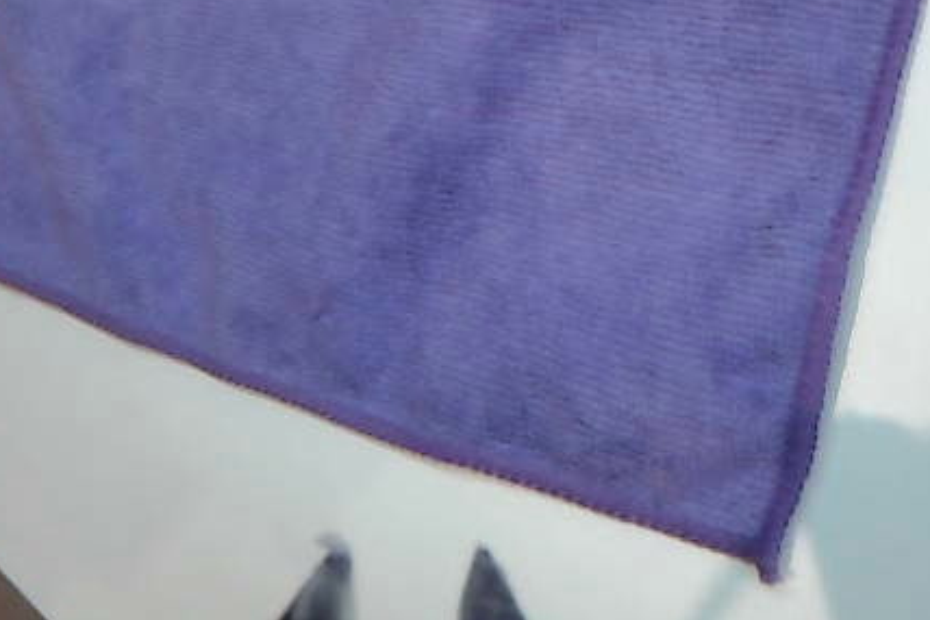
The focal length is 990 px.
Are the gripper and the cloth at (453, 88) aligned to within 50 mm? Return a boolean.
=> True
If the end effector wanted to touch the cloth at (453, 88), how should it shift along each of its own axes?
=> Left: 8 mm, down: 30 mm, forward: 159 mm
